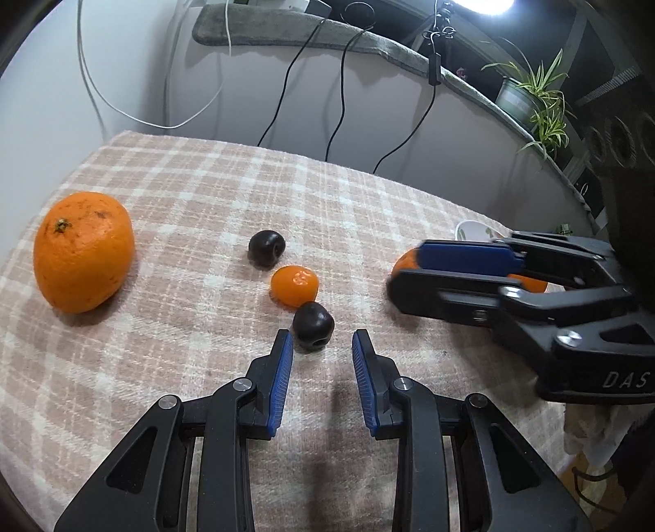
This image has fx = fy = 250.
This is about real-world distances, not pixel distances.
Q1. Say how far the point at (307,471) is from the point at (110,231). Round it.
A1. 15 centimetres.

Q2. Next: the point at (307,471) or the point at (511,314), which is closer to the camera?
A2. The point at (511,314).

Q3. For this image, is the point at (517,249) less than 6 centimetres away from the camera?
A3. No.

